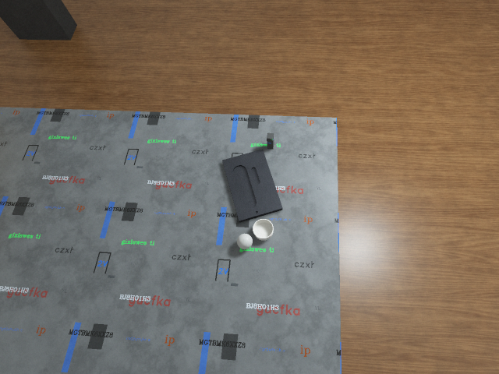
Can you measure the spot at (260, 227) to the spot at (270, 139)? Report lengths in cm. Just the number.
25
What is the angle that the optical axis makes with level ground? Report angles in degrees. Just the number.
64
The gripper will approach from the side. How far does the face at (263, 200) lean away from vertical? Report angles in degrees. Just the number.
90
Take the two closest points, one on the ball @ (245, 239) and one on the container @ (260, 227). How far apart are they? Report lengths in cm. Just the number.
1
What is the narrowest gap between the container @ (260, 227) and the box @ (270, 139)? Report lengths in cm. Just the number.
23
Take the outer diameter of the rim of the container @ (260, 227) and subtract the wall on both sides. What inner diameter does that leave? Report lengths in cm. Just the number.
5
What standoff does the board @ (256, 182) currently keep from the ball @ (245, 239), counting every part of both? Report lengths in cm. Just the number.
4
